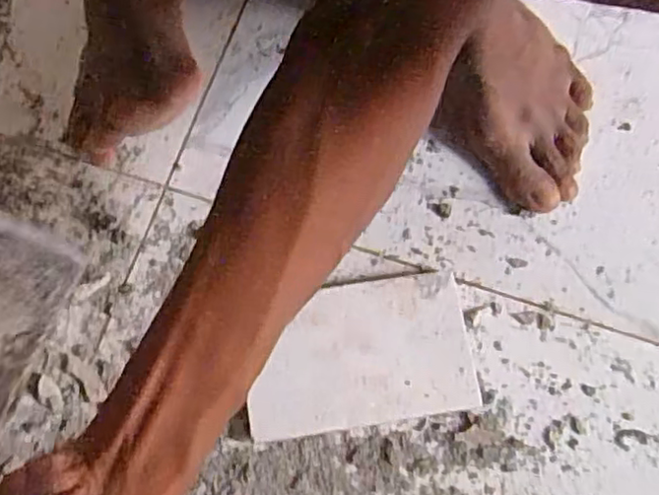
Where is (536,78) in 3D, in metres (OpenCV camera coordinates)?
(0.146, -0.119, 0.477)

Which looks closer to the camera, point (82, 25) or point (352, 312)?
point (352, 312)

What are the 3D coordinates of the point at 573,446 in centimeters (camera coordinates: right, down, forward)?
(15.2, 12.4, 42.1)

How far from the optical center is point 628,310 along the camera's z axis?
45.3 cm

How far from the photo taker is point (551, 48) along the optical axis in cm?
48.7

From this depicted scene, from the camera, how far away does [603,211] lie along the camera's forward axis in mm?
471

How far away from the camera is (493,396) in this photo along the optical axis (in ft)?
1.404

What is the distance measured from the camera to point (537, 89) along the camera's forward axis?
477mm

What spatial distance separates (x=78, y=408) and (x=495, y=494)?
0.861ft

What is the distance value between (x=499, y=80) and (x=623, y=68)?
10.8 centimetres

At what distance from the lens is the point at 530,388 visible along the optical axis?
432mm

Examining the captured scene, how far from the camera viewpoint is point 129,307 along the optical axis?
43.3cm

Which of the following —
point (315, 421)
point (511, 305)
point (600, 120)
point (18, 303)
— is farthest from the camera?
point (600, 120)

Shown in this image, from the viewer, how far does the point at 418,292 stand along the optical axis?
0.437 meters

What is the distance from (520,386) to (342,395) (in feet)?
0.381

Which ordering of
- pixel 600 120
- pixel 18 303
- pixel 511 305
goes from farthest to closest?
pixel 600 120
pixel 511 305
pixel 18 303

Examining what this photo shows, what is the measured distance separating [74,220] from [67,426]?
5.39 inches

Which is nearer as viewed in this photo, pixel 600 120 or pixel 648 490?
pixel 648 490

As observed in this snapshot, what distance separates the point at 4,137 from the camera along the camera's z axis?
0.468 m

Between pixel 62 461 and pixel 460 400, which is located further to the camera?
pixel 460 400

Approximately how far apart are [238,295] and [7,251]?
0.095 m

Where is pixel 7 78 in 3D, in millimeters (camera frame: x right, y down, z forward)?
(-240, -126, 485)

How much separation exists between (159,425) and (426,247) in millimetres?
238
